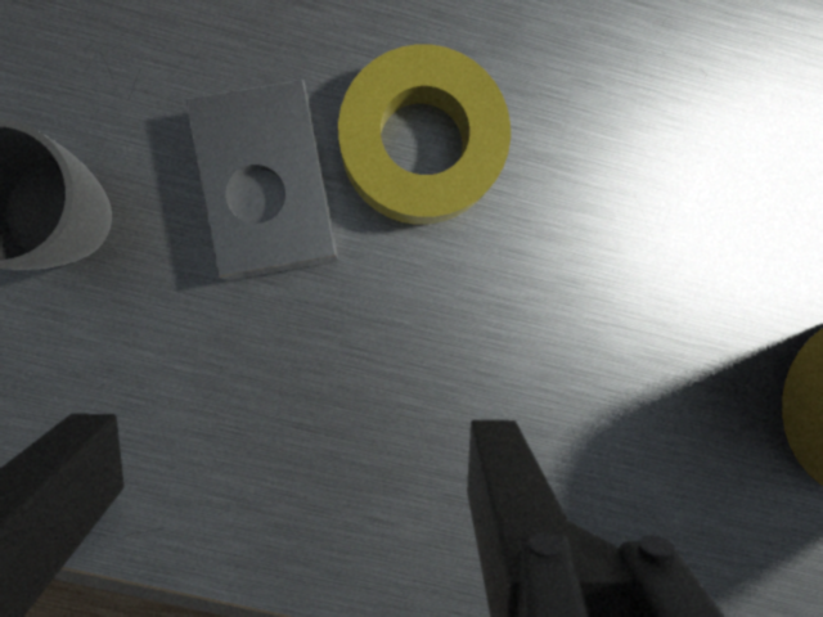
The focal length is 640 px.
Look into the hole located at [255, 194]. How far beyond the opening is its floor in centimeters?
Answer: 0.8
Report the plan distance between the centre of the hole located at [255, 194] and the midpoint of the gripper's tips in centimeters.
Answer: 7.5
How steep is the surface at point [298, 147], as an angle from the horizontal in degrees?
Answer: 0
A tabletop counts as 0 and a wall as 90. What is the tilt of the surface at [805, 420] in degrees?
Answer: 90
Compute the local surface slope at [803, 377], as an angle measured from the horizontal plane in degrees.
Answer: 90
